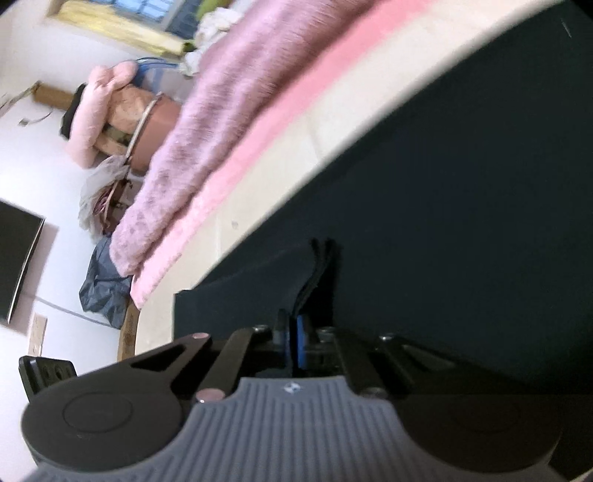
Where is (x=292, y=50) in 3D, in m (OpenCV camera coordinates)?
(-0.001, -0.263, 0.298)

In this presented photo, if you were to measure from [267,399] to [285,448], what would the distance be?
15 millimetres

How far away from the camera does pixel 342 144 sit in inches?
8.75

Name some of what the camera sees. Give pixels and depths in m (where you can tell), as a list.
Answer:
- dark screen [19, 260]
- dark fabric [463, 185]: 0.107 m
- pants [319, 267]: 0.155 m
- plush toy [108, 108]: 1.371 m

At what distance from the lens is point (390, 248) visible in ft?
0.426

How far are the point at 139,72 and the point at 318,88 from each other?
2089 mm

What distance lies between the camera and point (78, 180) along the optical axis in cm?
153.6

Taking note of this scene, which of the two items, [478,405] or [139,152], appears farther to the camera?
[139,152]

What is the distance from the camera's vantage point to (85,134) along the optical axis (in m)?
1.389

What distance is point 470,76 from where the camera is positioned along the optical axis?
11.0 cm

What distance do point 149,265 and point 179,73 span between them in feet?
5.893

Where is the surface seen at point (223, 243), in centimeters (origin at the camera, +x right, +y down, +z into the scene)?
(-9.2, -0.9, 35.8)

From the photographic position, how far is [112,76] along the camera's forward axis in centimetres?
134.5

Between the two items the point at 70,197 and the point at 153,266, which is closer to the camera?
the point at 153,266

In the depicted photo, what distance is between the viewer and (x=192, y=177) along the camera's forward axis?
1.529ft

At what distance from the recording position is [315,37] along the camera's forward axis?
0.285 meters

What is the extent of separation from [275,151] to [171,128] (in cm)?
172.1

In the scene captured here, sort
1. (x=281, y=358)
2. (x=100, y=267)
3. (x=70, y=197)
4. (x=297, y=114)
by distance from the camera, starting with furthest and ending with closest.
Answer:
(x=70, y=197)
(x=100, y=267)
(x=297, y=114)
(x=281, y=358)
